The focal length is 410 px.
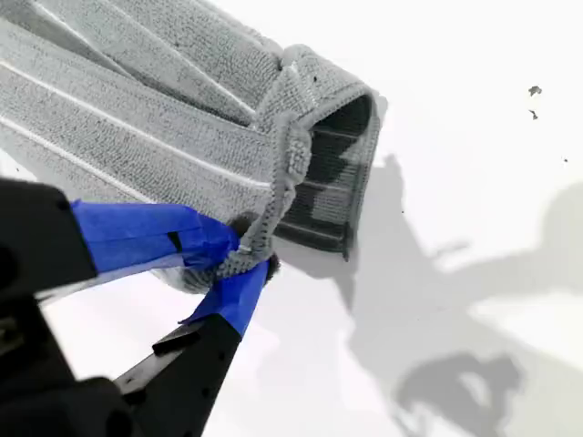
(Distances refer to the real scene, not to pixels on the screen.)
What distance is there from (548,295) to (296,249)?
0.118 metres

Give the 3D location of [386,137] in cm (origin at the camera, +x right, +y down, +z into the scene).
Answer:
(4.2, -3.6, 18.7)

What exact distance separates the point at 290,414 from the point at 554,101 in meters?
0.219

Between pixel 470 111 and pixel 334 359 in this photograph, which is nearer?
pixel 470 111

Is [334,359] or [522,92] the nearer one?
[522,92]

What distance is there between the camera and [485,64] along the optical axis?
16.2 centimetres

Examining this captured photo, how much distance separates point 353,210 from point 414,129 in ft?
0.149

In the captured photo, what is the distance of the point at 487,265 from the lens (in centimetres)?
18.4

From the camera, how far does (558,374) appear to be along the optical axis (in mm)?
180

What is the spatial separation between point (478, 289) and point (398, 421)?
0.090m

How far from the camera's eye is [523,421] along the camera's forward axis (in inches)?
7.68

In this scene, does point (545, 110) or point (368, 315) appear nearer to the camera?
point (545, 110)

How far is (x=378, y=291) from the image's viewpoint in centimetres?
21.0

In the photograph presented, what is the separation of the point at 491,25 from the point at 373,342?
156 mm

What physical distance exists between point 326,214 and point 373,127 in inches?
1.84

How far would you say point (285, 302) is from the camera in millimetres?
236

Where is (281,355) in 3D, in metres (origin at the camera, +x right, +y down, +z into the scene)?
(-0.008, 0.083, 0.249)

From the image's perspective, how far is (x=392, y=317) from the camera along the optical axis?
0.210 m

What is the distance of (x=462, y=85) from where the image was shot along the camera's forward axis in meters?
0.168

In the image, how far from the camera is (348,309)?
8.63 inches

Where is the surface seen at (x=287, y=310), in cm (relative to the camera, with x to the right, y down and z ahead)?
(-0.4, 5.4, 23.7)
